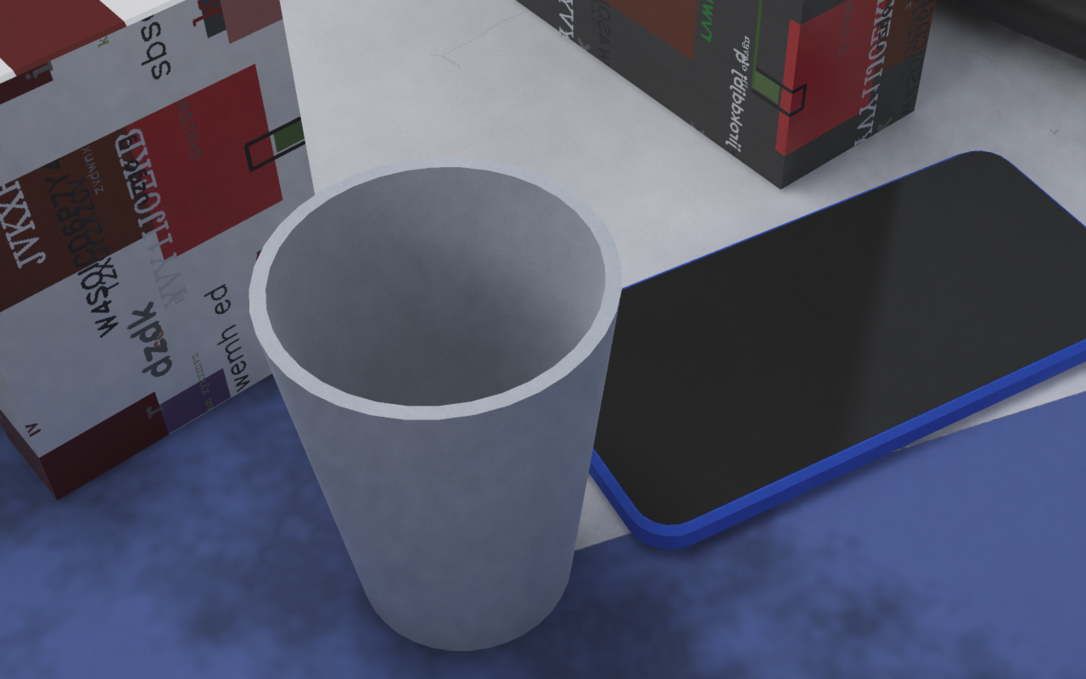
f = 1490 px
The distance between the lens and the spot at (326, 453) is 10.6 in.
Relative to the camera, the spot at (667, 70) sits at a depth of 17.1 in.
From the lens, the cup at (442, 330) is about 12.5 in away.
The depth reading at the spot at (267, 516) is 13.6 in.
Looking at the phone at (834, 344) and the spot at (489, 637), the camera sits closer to the spot at (489, 637).
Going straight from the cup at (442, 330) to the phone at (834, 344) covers 4.1 in.
